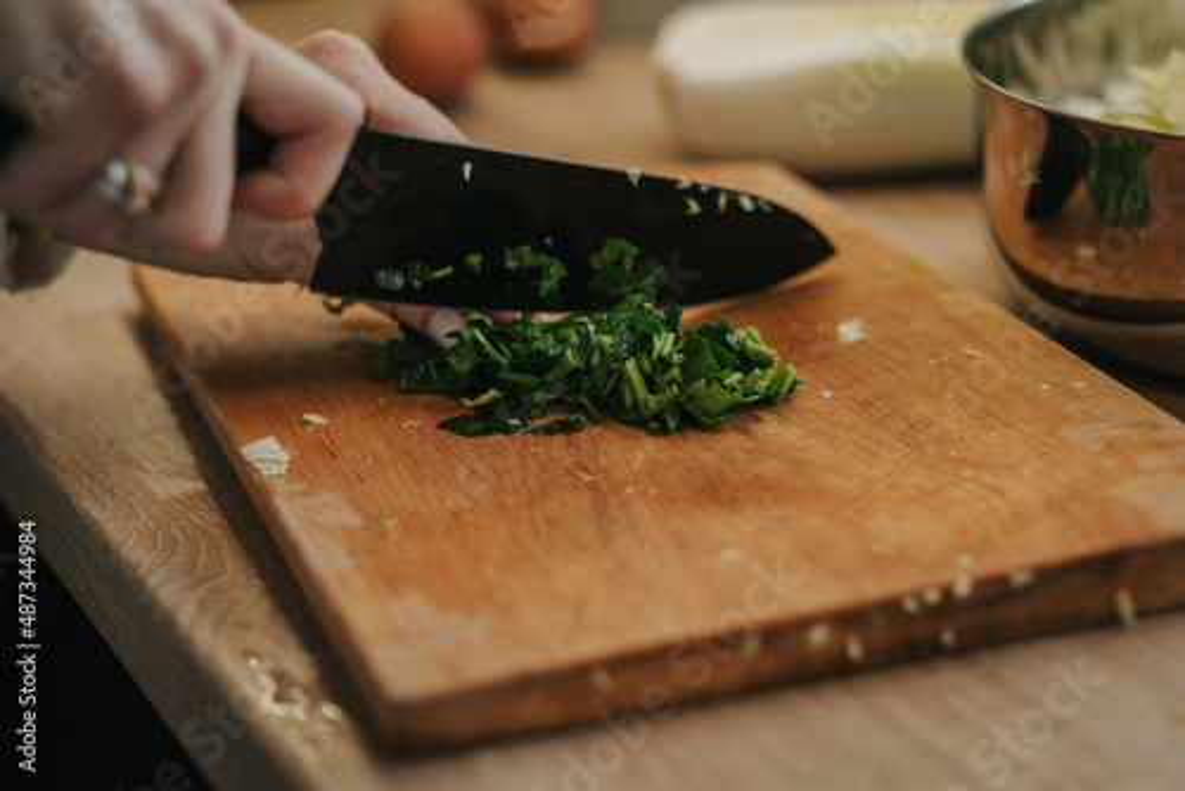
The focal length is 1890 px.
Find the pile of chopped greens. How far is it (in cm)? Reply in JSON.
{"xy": [591, 368], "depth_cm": 61.2}
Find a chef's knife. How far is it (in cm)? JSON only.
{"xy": [543, 214], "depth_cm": 63.4}
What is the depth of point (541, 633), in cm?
51.0
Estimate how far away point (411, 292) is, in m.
0.633
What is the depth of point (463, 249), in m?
0.632
